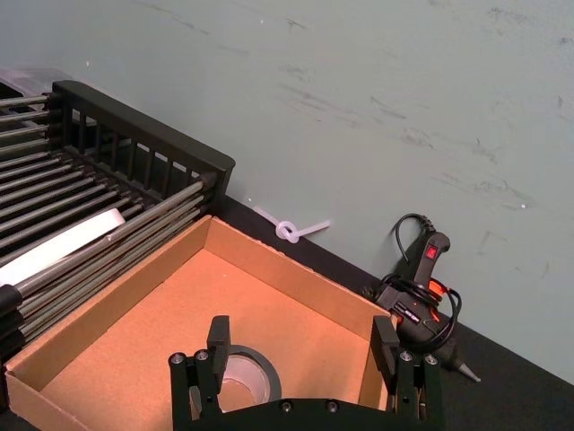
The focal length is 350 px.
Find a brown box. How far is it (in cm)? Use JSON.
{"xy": [94, 374], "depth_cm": 22.6}
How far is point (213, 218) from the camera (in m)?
0.344
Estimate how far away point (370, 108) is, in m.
0.350
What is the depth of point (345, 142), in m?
0.374
